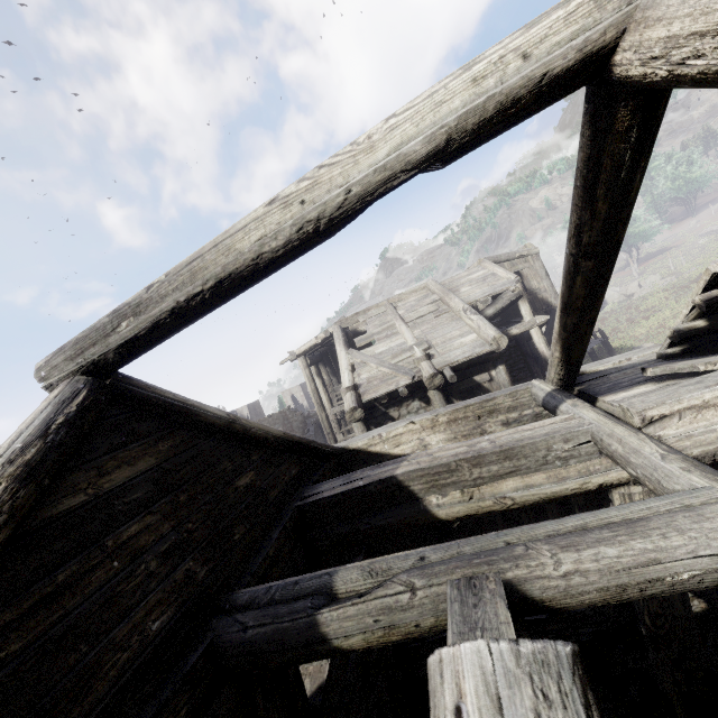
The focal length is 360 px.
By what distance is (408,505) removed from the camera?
15.5 ft

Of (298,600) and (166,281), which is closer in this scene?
(166,281)

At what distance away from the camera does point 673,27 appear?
162cm

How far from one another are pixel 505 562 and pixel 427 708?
7.64 metres

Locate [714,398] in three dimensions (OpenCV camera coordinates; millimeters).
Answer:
(3893, 437, 3936)

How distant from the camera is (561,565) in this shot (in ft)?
7.92

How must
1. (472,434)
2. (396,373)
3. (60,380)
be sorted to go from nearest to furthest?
(60,380)
(472,434)
(396,373)

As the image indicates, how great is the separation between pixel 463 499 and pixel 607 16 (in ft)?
14.6

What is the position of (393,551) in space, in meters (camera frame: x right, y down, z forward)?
(0.74, 4.15, 7.74)

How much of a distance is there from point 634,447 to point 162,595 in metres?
4.45

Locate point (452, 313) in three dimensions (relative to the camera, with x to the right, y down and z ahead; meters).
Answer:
(3.42, -1.66, 13.10)

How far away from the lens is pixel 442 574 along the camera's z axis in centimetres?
267

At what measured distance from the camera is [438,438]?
7039 mm

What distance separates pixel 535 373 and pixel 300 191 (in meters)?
15.6

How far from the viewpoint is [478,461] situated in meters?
4.54

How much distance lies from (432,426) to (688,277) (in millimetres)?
37661

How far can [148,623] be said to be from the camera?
2.85m

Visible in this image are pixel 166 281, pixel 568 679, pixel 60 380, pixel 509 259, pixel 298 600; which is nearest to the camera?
pixel 568 679

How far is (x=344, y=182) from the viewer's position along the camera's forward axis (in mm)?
2328

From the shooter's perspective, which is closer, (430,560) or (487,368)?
(430,560)

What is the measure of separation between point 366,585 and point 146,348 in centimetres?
278

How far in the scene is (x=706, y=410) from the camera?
13.0 ft

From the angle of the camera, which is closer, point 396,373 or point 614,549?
point 614,549
